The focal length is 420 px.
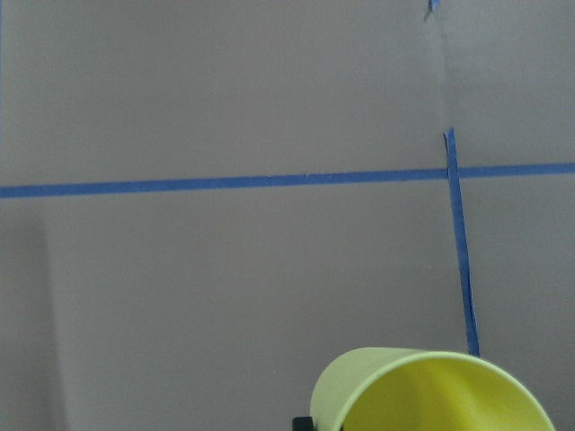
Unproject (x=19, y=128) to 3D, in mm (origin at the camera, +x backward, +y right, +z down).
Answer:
(-352, -227, -75)

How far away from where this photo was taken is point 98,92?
360mm

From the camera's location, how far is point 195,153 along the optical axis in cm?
36.0

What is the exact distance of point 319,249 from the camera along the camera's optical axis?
356 mm

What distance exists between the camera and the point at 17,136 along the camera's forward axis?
351mm

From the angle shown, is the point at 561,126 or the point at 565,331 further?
the point at 561,126

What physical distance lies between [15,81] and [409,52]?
348 millimetres

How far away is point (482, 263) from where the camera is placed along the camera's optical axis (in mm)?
364

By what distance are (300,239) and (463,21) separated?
257mm

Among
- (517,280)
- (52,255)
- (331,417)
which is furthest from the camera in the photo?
(517,280)

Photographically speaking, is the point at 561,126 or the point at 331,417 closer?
the point at 331,417

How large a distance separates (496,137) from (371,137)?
11.5cm

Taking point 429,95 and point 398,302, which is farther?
point 429,95

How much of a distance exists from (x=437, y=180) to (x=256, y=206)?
162 mm

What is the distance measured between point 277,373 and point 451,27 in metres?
0.35

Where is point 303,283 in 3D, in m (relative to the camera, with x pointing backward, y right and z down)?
(-0.352, 0.013, 0.055)

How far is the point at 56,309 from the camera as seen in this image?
1.102 ft

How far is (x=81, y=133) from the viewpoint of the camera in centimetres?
35.5

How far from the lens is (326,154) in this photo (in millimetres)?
367

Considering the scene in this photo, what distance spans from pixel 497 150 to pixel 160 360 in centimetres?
34.4

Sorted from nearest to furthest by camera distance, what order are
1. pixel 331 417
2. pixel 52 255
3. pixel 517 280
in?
pixel 331 417 → pixel 52 255 → pixel 517 280

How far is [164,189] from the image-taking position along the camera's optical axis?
0.35 metres

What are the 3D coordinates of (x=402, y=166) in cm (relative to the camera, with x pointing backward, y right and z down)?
(-37.0, 10.1, -4.6)
